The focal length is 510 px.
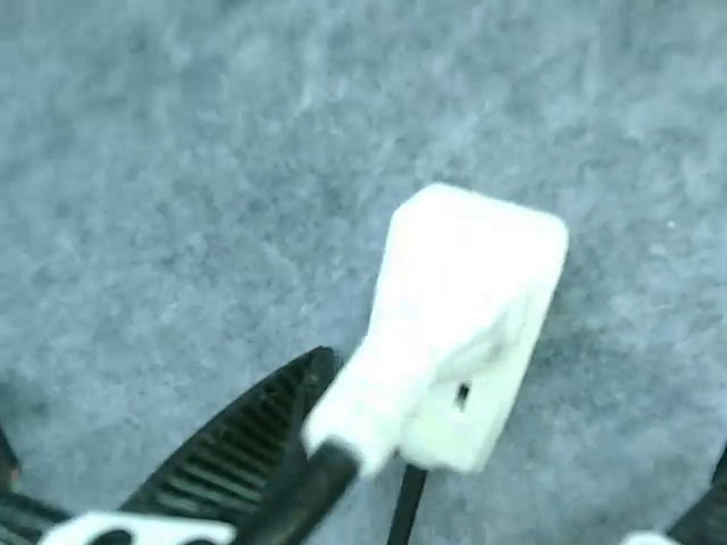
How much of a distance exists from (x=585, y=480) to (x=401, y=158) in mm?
88

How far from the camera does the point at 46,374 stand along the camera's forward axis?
139 millimetres

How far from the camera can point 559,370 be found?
0.116 meters

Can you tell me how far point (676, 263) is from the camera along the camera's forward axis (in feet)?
0.344

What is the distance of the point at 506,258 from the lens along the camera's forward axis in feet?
0.298

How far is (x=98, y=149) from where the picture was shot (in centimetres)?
11.6

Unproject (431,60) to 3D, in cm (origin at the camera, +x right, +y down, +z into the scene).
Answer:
(1.0, -4.1, 10.0)

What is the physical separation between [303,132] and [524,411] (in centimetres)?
8.1

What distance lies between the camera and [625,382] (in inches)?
4.50

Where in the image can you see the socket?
(477, 285)

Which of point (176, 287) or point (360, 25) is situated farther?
point (176, 287)

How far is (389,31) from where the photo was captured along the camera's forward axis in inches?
3.92

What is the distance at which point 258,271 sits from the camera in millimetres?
120

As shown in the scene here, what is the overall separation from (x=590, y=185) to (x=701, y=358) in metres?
0.045

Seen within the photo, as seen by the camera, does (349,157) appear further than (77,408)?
No

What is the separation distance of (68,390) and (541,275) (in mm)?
127

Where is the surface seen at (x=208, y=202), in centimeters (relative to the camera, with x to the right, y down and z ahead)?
(-3.8, -1.6, 11.6)

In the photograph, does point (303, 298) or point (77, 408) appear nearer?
point (303, 298)
